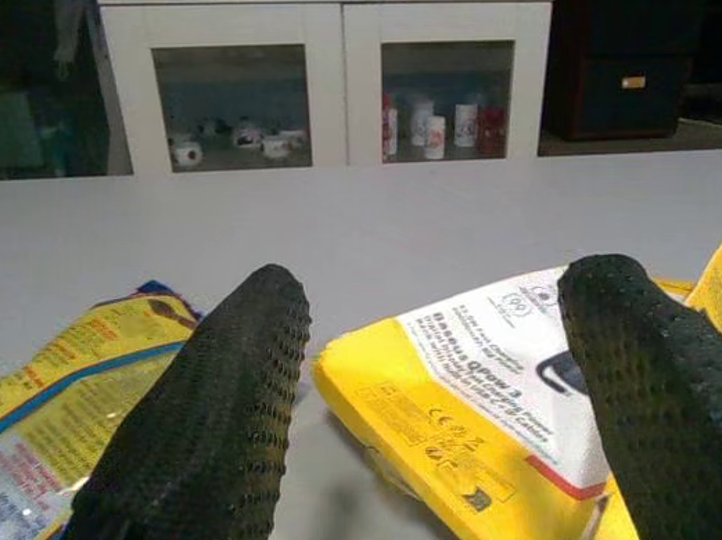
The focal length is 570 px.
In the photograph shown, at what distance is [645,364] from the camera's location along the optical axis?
0.240 ft

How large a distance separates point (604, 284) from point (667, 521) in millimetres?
34

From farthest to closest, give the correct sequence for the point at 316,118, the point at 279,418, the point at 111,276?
the point at 316,118 > the point at 111,276 > the point at 279,418

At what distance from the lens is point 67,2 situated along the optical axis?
3.884 ft

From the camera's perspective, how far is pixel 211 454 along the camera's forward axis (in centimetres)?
6.1

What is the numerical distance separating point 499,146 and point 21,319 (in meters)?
0.918

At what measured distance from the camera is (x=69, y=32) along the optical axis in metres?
1.209

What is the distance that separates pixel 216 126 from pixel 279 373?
99.6 centimetres

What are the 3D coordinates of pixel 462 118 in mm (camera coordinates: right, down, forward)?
(194, -292, 1061)

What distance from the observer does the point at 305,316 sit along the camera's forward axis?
0.106 meters

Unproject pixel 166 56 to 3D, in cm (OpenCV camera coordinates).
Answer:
(-31.4, -34.8, 91.2)

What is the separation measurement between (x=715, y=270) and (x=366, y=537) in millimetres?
184

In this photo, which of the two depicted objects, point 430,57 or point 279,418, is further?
point 430,57

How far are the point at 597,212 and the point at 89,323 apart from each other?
0.384 m

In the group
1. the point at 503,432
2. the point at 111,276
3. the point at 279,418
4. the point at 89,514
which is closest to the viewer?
the point at 89,514

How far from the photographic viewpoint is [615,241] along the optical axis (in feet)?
1.310

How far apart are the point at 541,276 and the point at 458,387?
105 mm

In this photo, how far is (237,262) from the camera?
387mm

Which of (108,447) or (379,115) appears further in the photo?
(379,115)

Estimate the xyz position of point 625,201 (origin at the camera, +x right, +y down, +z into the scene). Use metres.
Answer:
(0.230, -0.060, 0.476)

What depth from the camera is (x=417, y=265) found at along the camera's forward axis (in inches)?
14.65

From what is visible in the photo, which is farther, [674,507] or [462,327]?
[462,327]

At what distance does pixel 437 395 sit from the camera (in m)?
0.210
